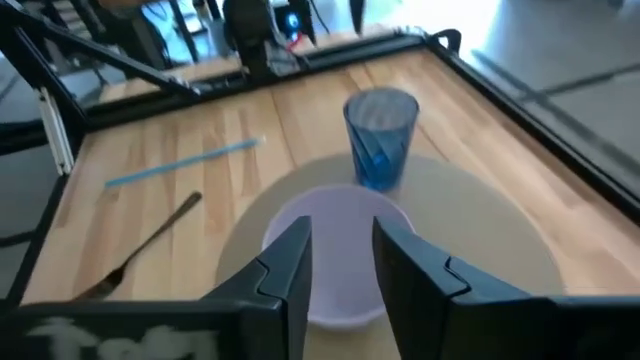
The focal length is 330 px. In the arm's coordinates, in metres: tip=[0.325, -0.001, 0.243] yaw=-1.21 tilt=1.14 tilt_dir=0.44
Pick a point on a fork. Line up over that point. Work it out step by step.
Fork: pixel (183, 208)
Spot straight below the gripper: below the picture
Gap right in the picture ≈ -0.252 m
Gap up in the picture ≈ 0.230 m
Picture right, in the arm's axes = (cos(yaw), sin(yaw)) = (cos(-1.21), sin(-1.21)) = (0.353, -0.936)
Picture up, in the arm's axes = (-sin(yaw), cos(yaw)) = (0.936, 0.353)
Move = gap right × picture right + gap up × picture up = -0.252 × (0.353, -0.936) + 0.230 × (0.936, 0.353) = (0.126, 0.317) m
Target = tip + move = (0.325, -0.001) + (0.126, 0.317) = (0.451, 0.316) m
Distance to move = √(0.126² + 0.317²) = 0.341 m
Lined up to begin with (within 0.02 m)? 0.341 ≥ 0.02, so no
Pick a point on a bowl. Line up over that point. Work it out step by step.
Bowl: pixel (345, 205)
Spot straight below the gripper: below the picture
Gap right in the picture ≈ -0.016 m
Gap up in the picture ≈ 0.174 m
Picture right, in the arm's axes = (cos(yaw), sin(yaw)) = (cos(-1.21), sin(-1.21)) = (0.353, -0.936)
Picture up, in the arm's axes = (-sin(yaw), cos(yaw)) = (0.936, 0.353)
Move = gap right × picture right + gap up × picture up = -0.016 × (0.353, -0.936) + 0.174 × (0.936, 0.353) = (0.157, 0.076) m
Target = tip + move = (0.325, -0.001) + (0.157, 0.076) = (0.482, 0.075) m
Distance to move = √(0.157² + 0.076²) = 0.174 m
Lined up to begin with (within 0.02 m)? 0.174 ≥ 0.02, so no
